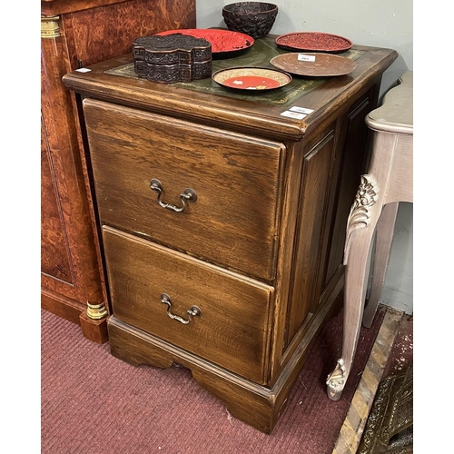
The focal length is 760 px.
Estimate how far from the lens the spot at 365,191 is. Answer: About 1.8 m.
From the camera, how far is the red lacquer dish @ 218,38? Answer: About 2.0 m.
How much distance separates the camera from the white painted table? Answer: About 1.8 m.
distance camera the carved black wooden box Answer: About 1.7 m.
